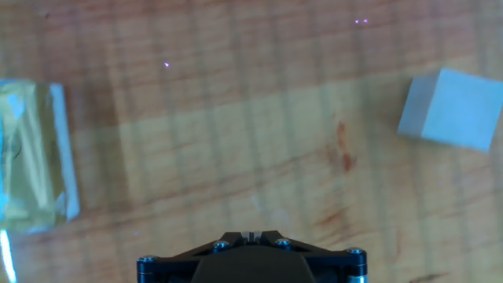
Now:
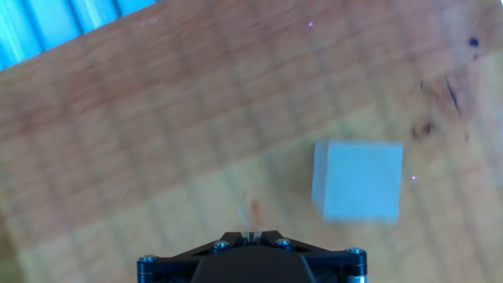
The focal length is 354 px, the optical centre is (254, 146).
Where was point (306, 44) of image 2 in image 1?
out of view
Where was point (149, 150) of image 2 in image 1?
[255, 55]
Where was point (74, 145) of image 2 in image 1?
[188, 37]
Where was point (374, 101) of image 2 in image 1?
[475, 51]
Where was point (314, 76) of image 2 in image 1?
[425, 15]
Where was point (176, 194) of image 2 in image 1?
[271, 101]
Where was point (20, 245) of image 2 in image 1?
[119, 119]
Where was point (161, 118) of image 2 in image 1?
[273, 27]
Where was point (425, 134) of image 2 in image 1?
out of view
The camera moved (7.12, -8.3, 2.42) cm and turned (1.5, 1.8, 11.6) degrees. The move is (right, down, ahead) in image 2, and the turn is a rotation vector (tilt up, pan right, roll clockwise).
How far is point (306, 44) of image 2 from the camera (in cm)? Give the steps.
Match in image 1: out of view, so can't triangulate
Depth ≈ 33.1 cm
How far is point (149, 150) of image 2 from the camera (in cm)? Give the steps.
Match in image 1: (255, 55)
Lens distortion: small
Corrected for the turn = (255, 55) rotated by (-1.5, -1.8, -11.6) degrees = (227, 67)
Disparity in y = 67 − 150 = -83 px
Pixels from centre = 67 − 146 = -79 px
Depth = (focal length × move down − pixels from centre × move ahead) / disparity = (354 × (-8.3) − (-79) × 2.42) / (-83) = (-2938.2 − (-191.18)) / (-83) = -2747.02 / (-83) = 33.1 cm
